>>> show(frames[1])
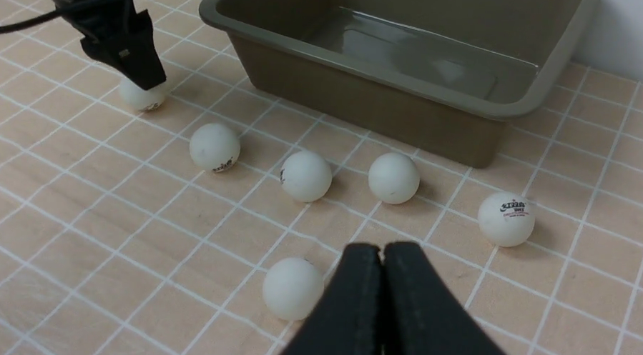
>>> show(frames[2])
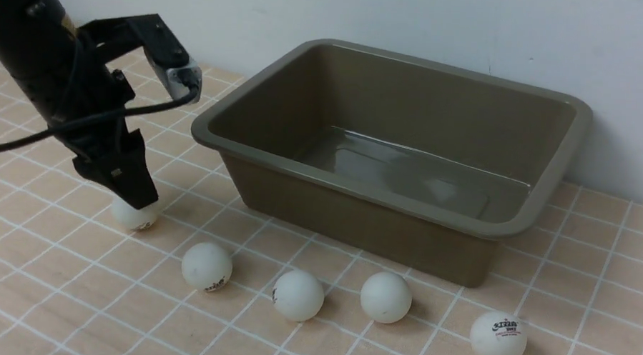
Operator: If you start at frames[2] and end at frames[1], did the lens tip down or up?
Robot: Down
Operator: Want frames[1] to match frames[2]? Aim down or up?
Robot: Up
